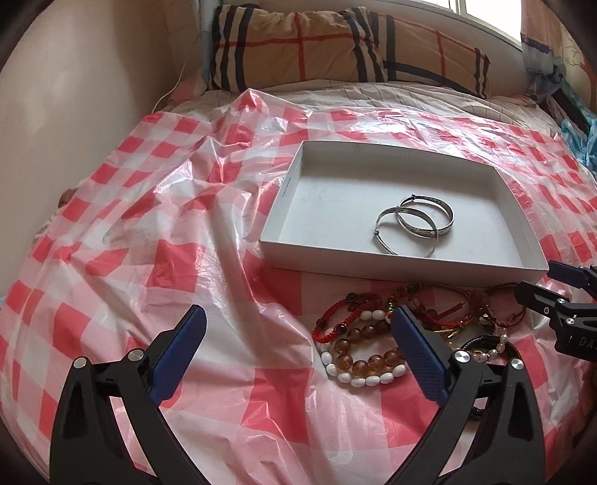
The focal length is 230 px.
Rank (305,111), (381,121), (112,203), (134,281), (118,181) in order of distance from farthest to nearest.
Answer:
(305,111), (381,121), (118,181), (112,203), (134,281)

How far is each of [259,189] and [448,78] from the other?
0.92m

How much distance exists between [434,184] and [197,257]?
29.4 cm

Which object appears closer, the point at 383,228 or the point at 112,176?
the point at 383,228

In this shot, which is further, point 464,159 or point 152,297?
point 464,159

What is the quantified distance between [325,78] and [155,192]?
0.69 metres

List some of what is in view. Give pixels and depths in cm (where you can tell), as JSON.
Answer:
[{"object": "red-and-white checked plastic sheet", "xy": [157, 261], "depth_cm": 19.6}, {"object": "plaid pillow", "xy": [336, 49], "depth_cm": 56.8}, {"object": "white tray", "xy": [284, 194], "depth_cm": 23.7}, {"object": "beige wall", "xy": [75, 93]}]

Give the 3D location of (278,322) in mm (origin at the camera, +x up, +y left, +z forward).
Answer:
(-58, 14, 162)

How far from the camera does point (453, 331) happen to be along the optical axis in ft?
0.45

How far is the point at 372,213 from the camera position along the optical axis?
23.5cm

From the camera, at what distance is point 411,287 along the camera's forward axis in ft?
0.56

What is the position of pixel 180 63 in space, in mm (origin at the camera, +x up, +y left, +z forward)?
(861, 558, 742)

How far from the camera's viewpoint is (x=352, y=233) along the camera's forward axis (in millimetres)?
220

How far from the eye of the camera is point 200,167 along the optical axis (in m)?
0.34

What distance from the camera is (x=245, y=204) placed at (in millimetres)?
254

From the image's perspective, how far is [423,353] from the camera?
7.3 cm

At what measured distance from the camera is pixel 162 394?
5.8 cm

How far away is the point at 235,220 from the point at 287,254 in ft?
0.26
